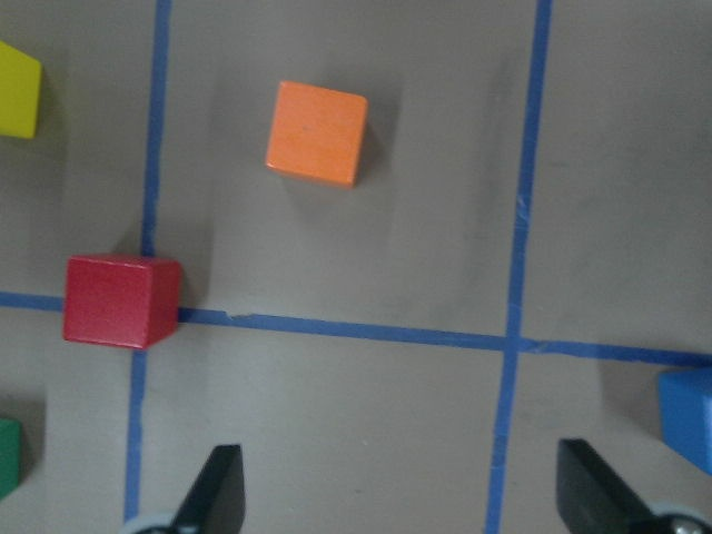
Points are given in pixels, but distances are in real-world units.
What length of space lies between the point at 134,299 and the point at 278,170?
110 millimetres

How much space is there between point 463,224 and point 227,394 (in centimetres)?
19.4

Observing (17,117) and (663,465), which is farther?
(663,465)

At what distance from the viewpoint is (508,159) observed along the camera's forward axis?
33.5 centimetres

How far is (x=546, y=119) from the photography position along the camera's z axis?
33.4cm

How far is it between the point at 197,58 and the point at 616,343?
0.333m

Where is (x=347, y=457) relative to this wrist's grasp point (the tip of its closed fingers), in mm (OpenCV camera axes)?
(-21, 71, 188)

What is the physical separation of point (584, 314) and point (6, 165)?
1.290ft

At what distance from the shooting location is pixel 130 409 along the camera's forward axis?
34.6 cm

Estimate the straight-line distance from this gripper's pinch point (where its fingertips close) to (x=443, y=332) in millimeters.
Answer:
189

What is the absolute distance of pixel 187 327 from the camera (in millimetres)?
343

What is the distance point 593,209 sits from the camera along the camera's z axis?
338 millimetres

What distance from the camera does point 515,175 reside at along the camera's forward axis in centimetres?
33.6

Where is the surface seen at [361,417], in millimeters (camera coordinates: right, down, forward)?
(-1, 104, 346)

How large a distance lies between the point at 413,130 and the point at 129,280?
0.196 meters

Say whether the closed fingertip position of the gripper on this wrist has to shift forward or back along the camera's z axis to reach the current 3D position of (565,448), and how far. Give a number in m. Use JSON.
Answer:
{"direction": "back", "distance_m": 0.021}

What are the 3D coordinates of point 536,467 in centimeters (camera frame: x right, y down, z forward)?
(11.8, 13.9, 34.8)

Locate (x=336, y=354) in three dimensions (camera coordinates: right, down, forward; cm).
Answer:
(-1.7, 6.1, 34.3)

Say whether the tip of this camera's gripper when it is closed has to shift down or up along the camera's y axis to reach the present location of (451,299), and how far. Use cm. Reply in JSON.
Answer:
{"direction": "up", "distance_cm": 3.6}

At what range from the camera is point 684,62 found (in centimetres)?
33.1

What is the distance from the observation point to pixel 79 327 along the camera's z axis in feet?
0.959

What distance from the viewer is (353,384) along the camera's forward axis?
345 mm

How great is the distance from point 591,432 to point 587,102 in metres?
0.219
